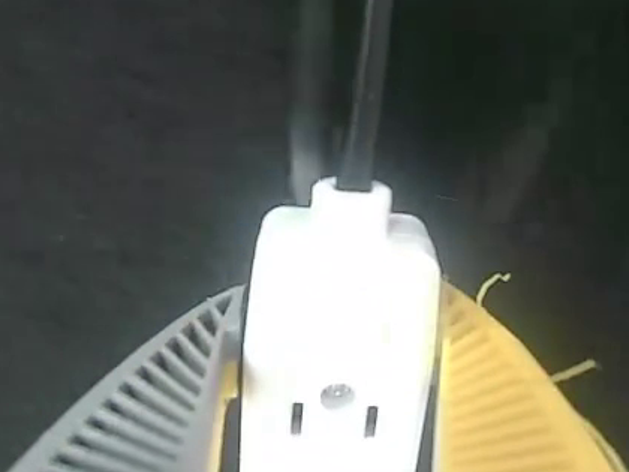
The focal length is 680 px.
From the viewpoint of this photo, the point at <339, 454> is 12.5 centimetres away.
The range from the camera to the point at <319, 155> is 15.4 centimetres.
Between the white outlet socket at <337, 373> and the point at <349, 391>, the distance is 0.4 centimetres.
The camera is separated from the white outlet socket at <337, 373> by 11.8 centimetres.
